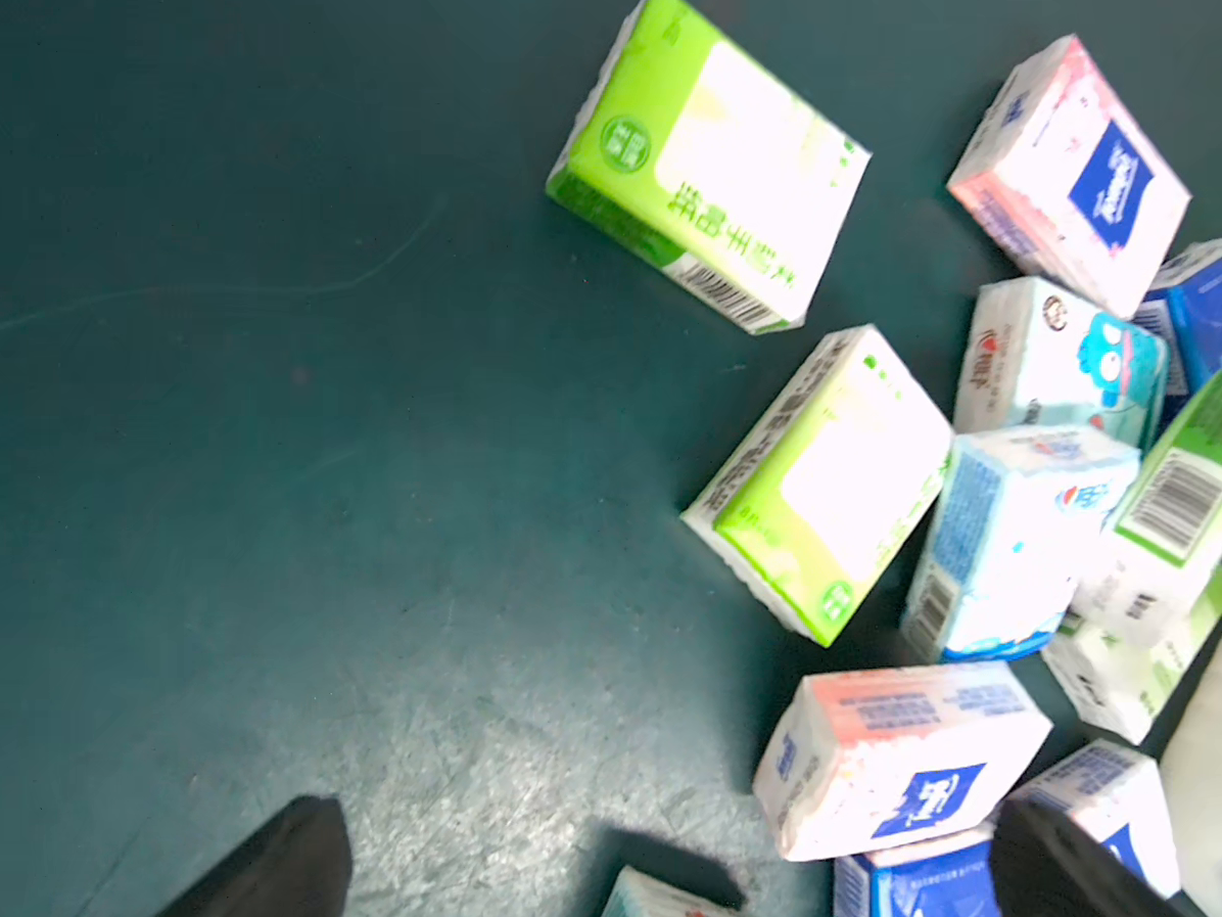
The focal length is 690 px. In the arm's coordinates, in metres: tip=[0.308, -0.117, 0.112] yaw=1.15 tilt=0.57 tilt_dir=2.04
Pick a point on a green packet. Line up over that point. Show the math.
Green packet: at (706, 164)
Where the gripper would land: (537, 640)
Error right in the image ≈ 0.037 m
Error up in the image ≈ 0.115 m
Image right, in the arm's axes = (cos(yaw), sin(yaw)) = (cos(1.15), sin(1.15)) = (0.408, 0.913)
Image up, in the arm's axes = (-sin(yaw), cos(yaw)) = (-0.913, 0.408)
Move = error right · image right + error up · image up = 0.037 · (0.408, 0.913) + 0.115 · (-0.913, 0.408) = (-0.090, 0.081) m
New position = tip + move = (0.308, -0.117) + (-0.090, 0.081) = (0.218, -0.036) m
Length of the move = √((-0.090)² + 0.081²) = 0.121 m
Lined up to begin with (within 0.02 m)? 0.121 ≥ 0.02, so no
